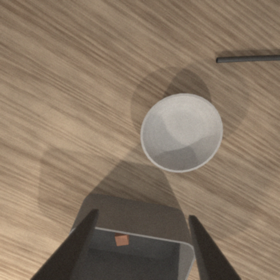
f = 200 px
At what distance from the camera does the bowl at pixel (181, 132) appear?
(A) 0.476 m
(B) 0.281 m
B
Calculate the distance from the bowl at pixel (181, 132) to the cube at pixel (121, 239).
(A) 0.188 m
(B) 1.224 m
(C) 0.352 m
(D) 0.656 m
A
Which of the bin at pixel (140, 249) and pixel (225, 91) is at the front, depth-wise?
(A) the bin at pixel (140, 249)
(B) pixel (225, 91)
B
Is the cube at pixel (121, 239) less than 0.5 m away from where the picture was taken?
(A) No
(B) Yes
B
Estimate the distance from the camera to pixel (63, 141).
(A) 0.288 m
(B) 0.542 m
A
What's the camera's distance to pixel (90, 136)?
(A) 0.179 m
(B) 0.286 m
(C) 0.728 m
(D) 0.456 m
B
I'd like the distance from the camera to pixel (89, 55).
(A) 0.538 m
(B) 0.119 m
(C) 0.253 m
(D) 0.056 m
C
